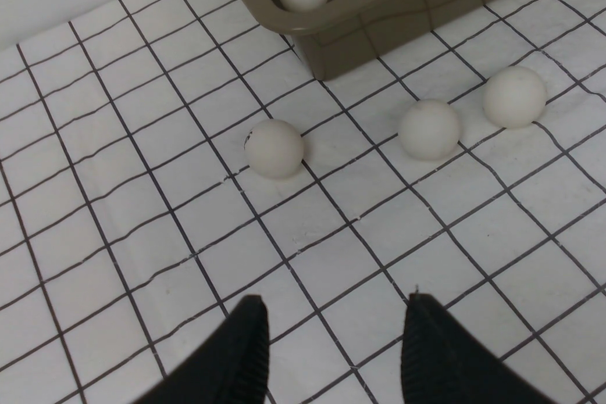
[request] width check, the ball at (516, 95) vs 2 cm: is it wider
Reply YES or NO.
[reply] YES
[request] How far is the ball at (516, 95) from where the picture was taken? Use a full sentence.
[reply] In camera coordinates, the ball at (516, 95) has a depth of 33.9 cm.
